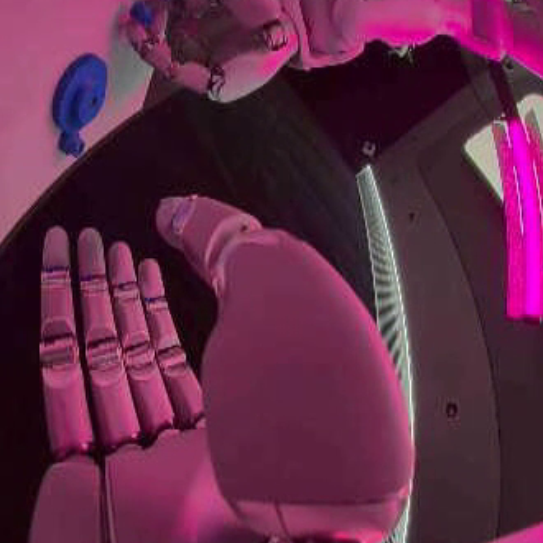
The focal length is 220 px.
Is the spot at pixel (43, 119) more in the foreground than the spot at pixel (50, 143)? yes
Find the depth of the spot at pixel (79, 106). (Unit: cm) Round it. 11 cm
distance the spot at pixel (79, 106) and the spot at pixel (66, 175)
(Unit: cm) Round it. 9 cm
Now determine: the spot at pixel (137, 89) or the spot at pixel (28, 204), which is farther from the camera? the spot at pixel (137, 89)
